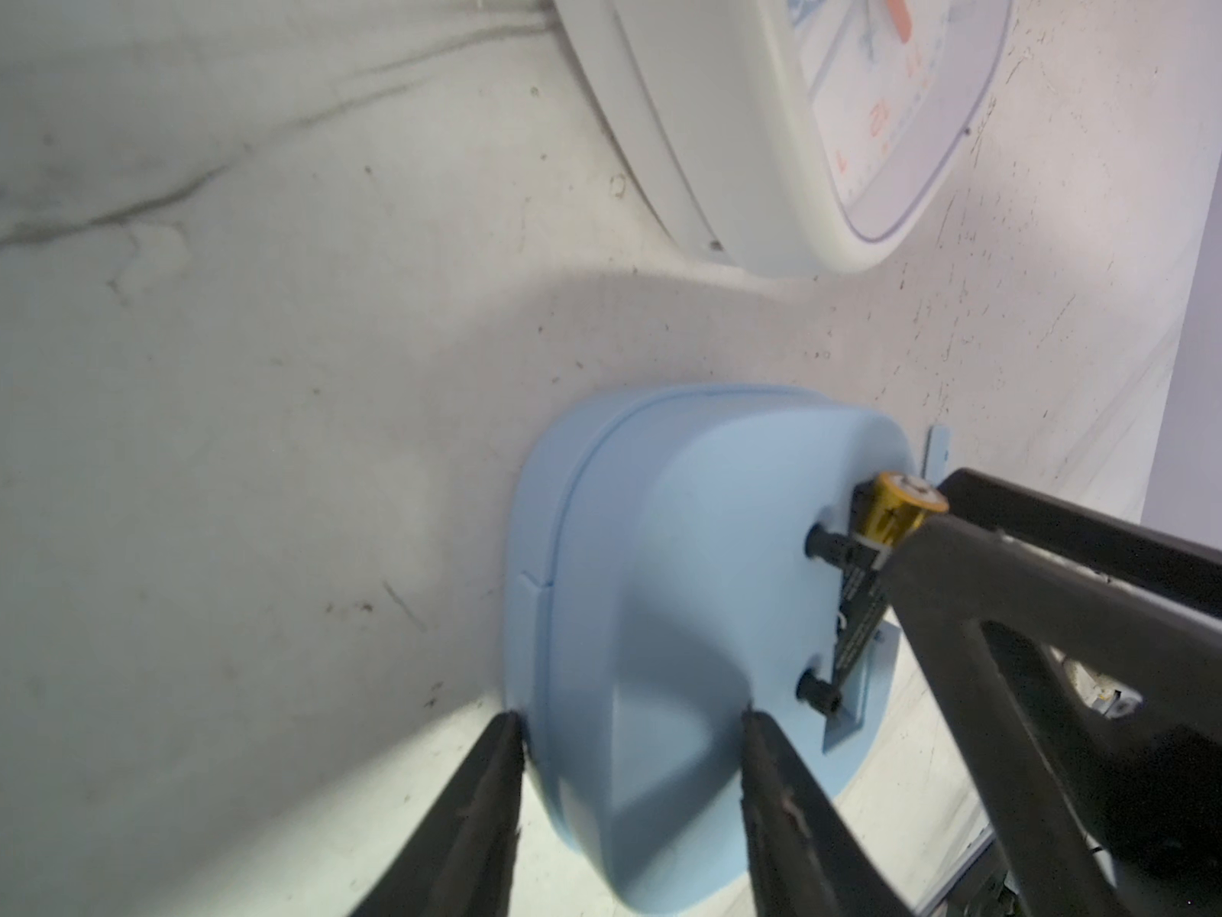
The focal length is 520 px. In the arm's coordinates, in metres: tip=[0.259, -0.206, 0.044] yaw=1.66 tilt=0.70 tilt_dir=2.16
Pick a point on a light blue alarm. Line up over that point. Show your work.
Light blue alarm: pixel (652, 603)
Spot straight below the gripper: (637, 743)
Gap right in the picture ≈ -0.006 m (measured in the arm's xy plane; from this camera angle, the point appears right of the landing spot)
Gap up in the picture ≈ 0.032 m
Picture right, in the arm's axes = (cos(yaw), sin(yaw)) = (cos(1.66), sin(1.66)) = (-0.089, 0.996)
Picture up, in the arm's axes = (-sin(yaw), cos(yaw)) = (-0.996, -0.089)
Move = gap right × picture right + gap up × picture up = -0.006 × (-0.089, 0.996) + 0.032 × (-0.996, -0.089) = (-0.031, -0.009) m
New position = tip + move = (0.259, -0.206) + (-0.031, -0.009) = (0.228, -0.215) m
Distance to move = √((-0.031)² + (-0.009)²) = 0.032 m
Lined up before moving (within 0.02 m)? 0.032 ≥ 0.02, so no
